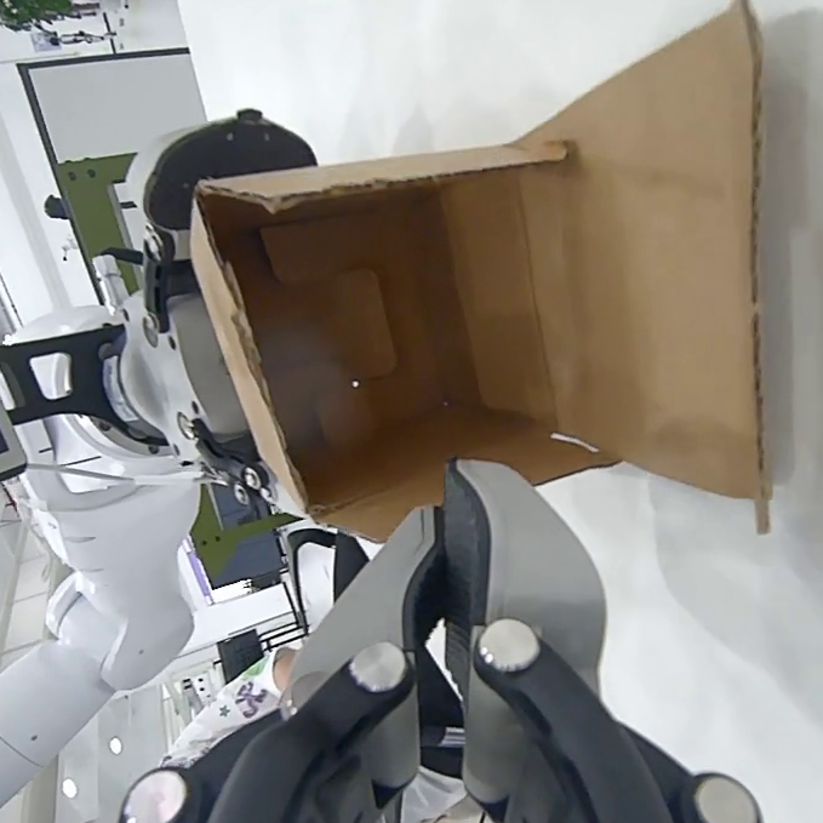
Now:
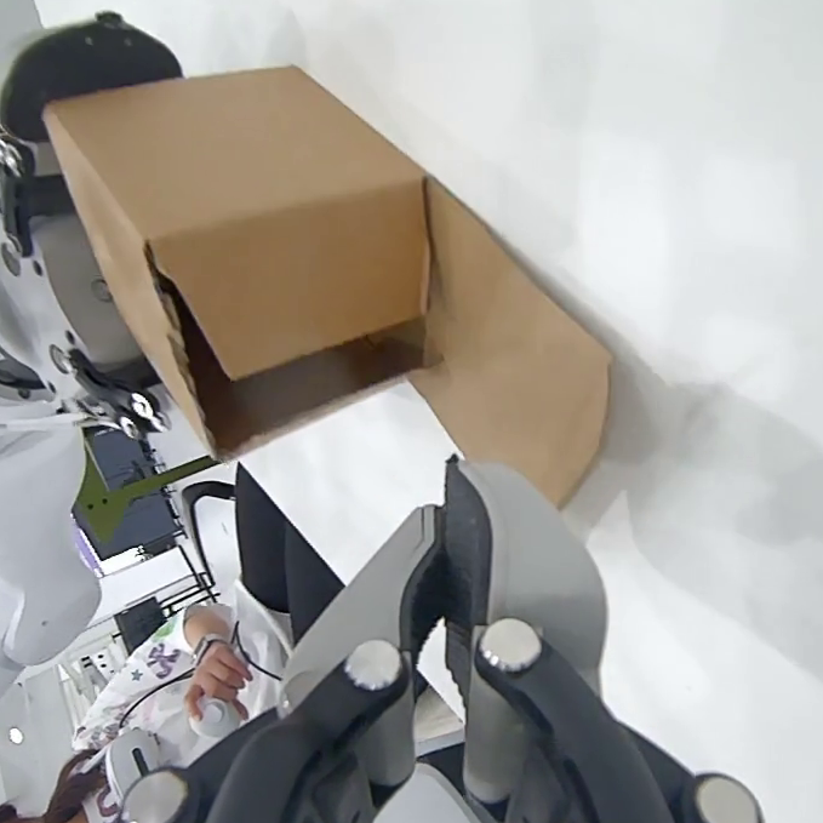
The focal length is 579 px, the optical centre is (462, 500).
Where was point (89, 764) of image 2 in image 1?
hidden
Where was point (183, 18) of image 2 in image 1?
[322, 115]
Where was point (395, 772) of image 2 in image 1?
on the gripper
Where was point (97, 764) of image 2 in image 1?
hidden
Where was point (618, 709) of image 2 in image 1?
out of view
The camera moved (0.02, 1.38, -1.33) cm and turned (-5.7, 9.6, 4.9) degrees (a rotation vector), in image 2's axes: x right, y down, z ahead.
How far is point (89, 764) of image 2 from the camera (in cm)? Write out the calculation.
In image 1: hidden, so can't triangulate
Estimated depth ≈ 90.8 cm
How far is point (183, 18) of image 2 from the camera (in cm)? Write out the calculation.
In image 1: (322, 115)
Lens distortion: too large to triangulate
Estimated depth ≈ 23.8 cm
